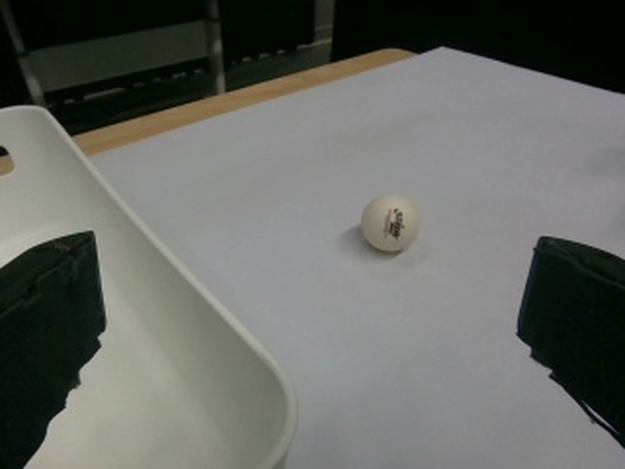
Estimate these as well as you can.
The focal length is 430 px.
Query: The white ball @ (x=391, y=223) — how wide is it in reality?
1: 2.0 cm
2: 3.7 cm
Result: 2: 3.7 cm
Query: what's the real distance the white ball @ (x=391, y=223) to the white tray @ (x=180, y=403)
1: 16.8 cm
2: 31.5 cm
Result: 1: 16.8 cm
Query: Which is nearer in depth, the white tray @ (x=180, y=403) or the white ball @ (x=391, y=223)?
1: the white ball
2: the white tray
Result: 2: the white tray
